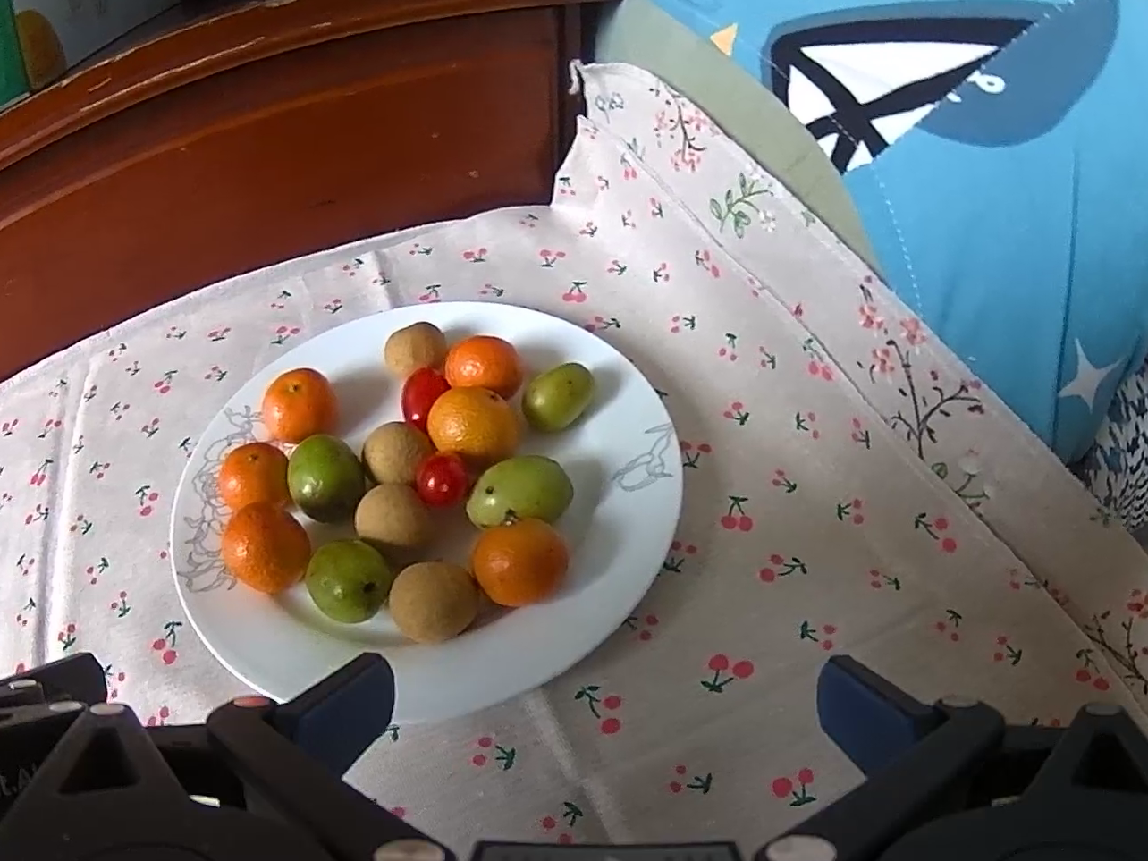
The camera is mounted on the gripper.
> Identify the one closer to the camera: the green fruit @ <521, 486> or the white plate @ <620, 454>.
the green fruit
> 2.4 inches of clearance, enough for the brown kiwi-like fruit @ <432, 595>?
yes
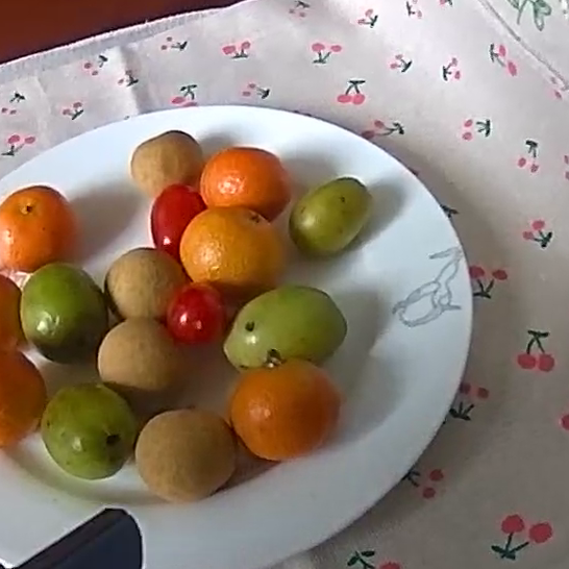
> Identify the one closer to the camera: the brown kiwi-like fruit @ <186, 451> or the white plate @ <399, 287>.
the brown kiwi-like fruit
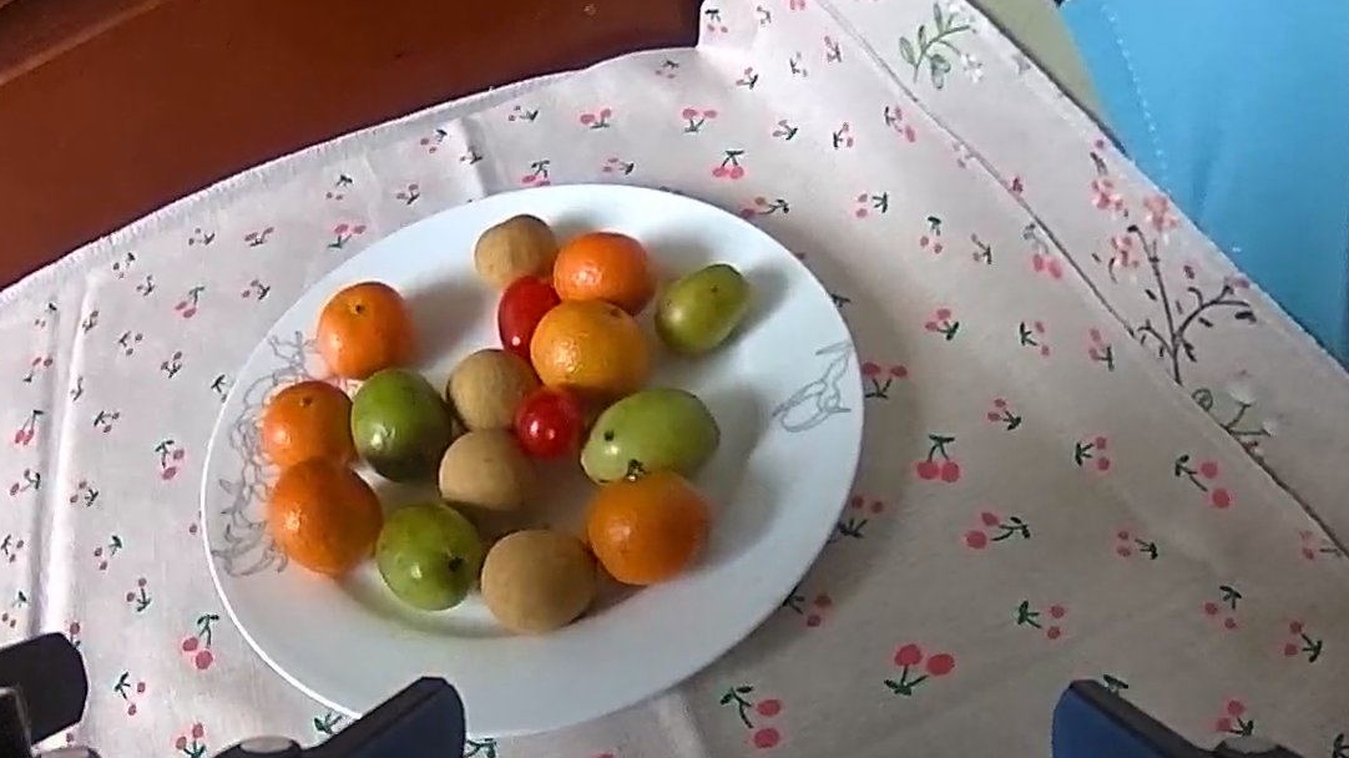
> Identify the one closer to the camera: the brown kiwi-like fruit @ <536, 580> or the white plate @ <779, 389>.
the brown kiwi-like fruit
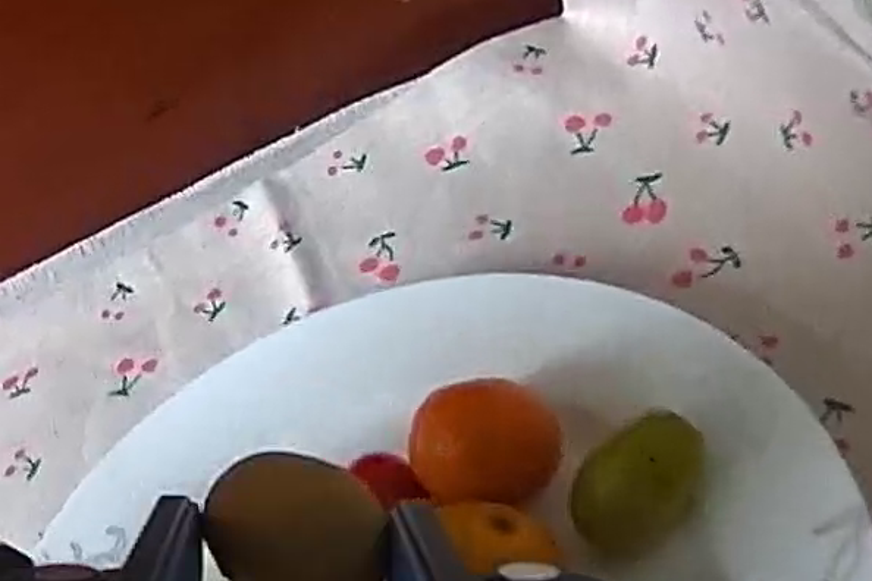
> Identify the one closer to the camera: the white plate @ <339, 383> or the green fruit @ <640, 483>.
the green fruit
